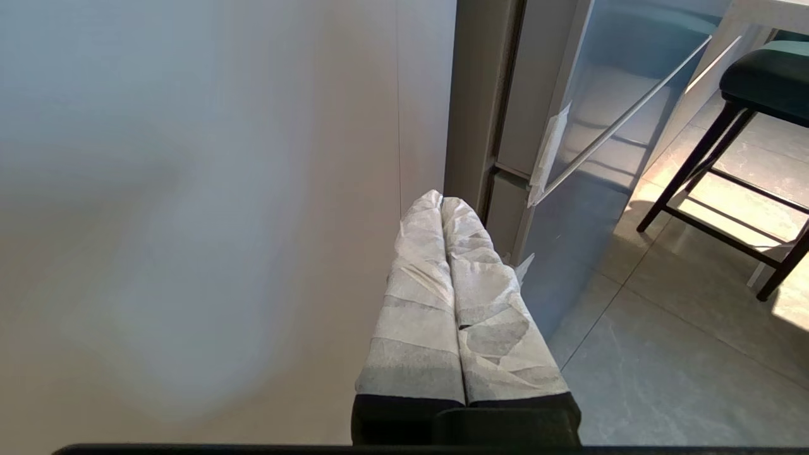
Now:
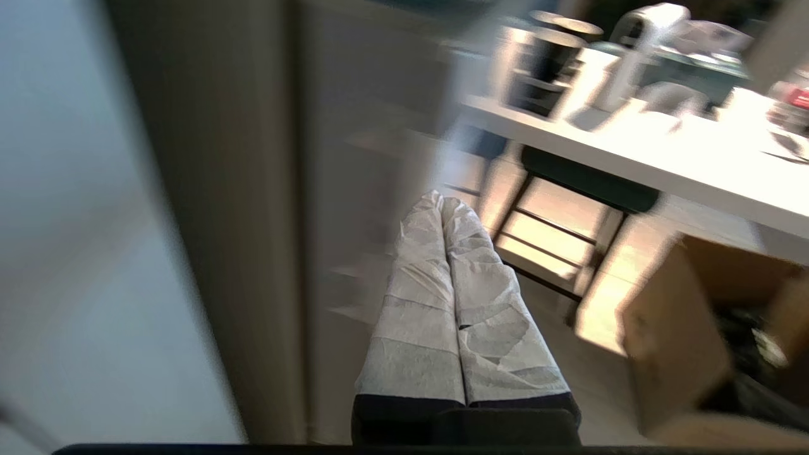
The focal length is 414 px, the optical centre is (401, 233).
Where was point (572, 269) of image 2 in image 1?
[778, 252]
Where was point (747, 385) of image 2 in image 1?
out of view
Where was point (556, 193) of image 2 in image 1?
[778, 170]
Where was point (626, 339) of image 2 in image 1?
out of view
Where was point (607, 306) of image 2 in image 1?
out of view
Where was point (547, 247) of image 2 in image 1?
[748, 222]
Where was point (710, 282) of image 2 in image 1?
out of view
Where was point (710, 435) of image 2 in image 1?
out of view
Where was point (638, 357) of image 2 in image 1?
out of view
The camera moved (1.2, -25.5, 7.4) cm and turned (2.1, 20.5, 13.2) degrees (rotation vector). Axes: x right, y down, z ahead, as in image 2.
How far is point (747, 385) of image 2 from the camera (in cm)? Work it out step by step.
Same point in image 1: out of view, so can't triangulate
Estimated depth ≈ 102.7 cm
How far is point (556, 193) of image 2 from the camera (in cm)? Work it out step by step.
Same point in image 1: (778, 170)
Lens distortion: small
Without the rotation = (778, 170) rotated by (-2.1, -20.5, -13.2) degrees = (550, 144)
Shift in y = 144 - 193 = -49 px
Pixels from centre = 144 - 233 = -89 px
Depth = (focal length * move down - pixels from centre * move ahead) / shift = (414 * (-25.5) - (-89) * 7.4) / (-49) = (-10557 - (-658.6)) / (-49) = -9898.4 / (-49) = 202.0 cm
